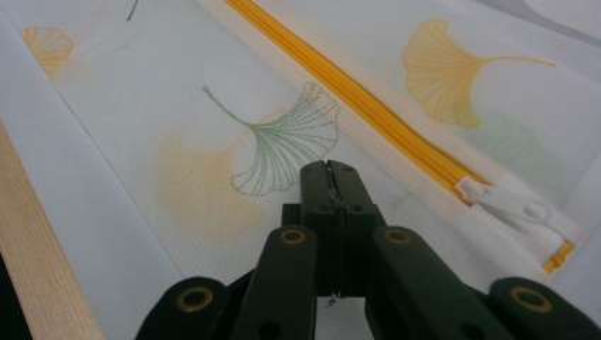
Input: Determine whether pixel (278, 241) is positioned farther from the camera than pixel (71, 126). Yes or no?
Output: no
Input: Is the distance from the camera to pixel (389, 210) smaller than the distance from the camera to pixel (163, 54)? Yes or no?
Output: yes
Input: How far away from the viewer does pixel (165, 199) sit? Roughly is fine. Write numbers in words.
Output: twelve centimetres
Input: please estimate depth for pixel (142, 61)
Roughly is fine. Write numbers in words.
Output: fifteen centimetres
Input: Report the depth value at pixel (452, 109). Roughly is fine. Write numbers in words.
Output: twelve centimetres
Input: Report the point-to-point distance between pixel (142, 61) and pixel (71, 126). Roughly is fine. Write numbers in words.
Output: four centimetres
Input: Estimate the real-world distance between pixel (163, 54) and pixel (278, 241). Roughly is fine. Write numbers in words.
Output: twelve centimetres
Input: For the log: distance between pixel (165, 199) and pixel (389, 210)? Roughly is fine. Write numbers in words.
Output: eight centimetres
